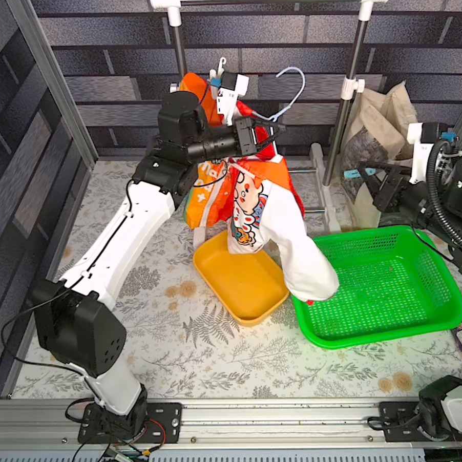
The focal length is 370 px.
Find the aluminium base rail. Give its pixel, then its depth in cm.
(338, 446), 74.7 cm
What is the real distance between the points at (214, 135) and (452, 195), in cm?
36.6
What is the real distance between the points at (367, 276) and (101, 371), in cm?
69.4
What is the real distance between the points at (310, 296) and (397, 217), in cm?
35.4
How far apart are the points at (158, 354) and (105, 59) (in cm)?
76.4
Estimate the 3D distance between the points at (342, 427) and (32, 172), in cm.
92.9
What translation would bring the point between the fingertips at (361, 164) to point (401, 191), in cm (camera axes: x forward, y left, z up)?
-8.6, -3.5, -4.7
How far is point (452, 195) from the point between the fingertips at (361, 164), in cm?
18.6
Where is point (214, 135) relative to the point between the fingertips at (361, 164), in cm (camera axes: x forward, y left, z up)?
-1.8, 25.2, 4.8
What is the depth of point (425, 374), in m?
0.818
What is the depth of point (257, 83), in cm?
106.8
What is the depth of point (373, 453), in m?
0.724
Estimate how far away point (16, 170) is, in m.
0.877
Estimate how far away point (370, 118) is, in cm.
97.6
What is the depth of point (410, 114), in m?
0.991
